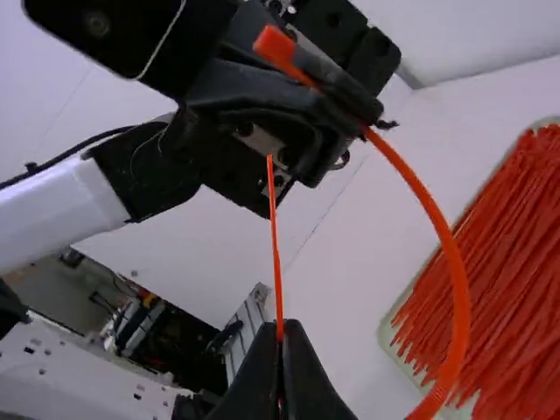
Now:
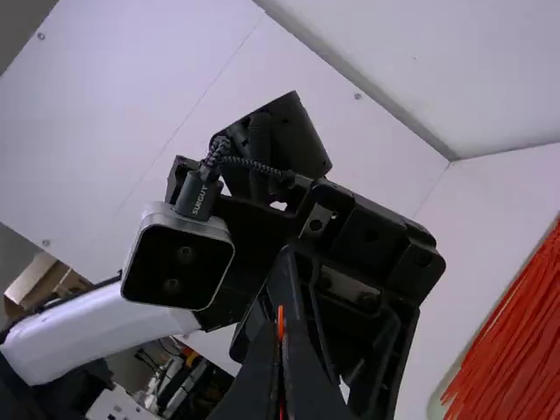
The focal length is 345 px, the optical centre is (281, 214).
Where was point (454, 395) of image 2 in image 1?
[404, 317]
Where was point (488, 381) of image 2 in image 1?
[439, 301]
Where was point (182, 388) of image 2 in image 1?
[141, 327]
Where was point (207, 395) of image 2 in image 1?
[167, 333]
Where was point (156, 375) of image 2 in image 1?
[113, 317]
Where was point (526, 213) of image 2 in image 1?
[488, 136]
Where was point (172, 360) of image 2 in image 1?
[130, 302]
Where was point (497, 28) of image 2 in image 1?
out of view
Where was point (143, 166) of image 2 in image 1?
[70, 83]
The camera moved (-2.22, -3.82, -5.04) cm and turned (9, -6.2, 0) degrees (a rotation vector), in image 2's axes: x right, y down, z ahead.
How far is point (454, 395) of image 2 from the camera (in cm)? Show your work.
In image 1: (404, 317)
Lens distortion: small
Without the rotation = (404, 317) rotated by (-9, 6.2, 0) degrees = (458, 386)
Parallax in y = 386 - 395 = -9 px, too small to triangulate
Depth by eye ≈ 45.5 cm
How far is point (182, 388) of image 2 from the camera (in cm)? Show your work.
In image 1: (141, 327)
Lens distortion: small
Without the rotation = (141, 327) rotated by (-9, 6.2, 0) degrees = (175, 385)
Parallax in x = 175 - 182 = -7 px, too small to triangulate
Depth by eye ≈ 168.3 cm
